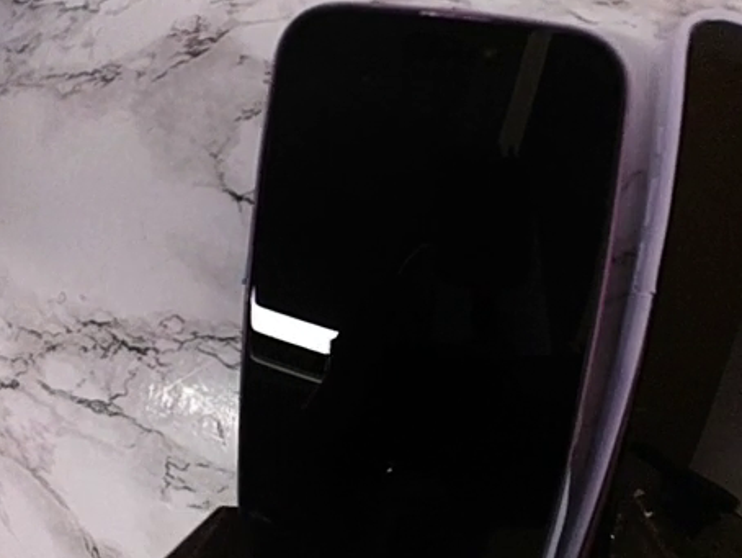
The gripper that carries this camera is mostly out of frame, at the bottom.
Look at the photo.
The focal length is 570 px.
Operator: What movement along the gripper's own three axes takes its tips to the phone at (x=414, y=310)?
Robot: 0.3 centimetres left, 2.7 centimetres up and 3.7 centimetres forward
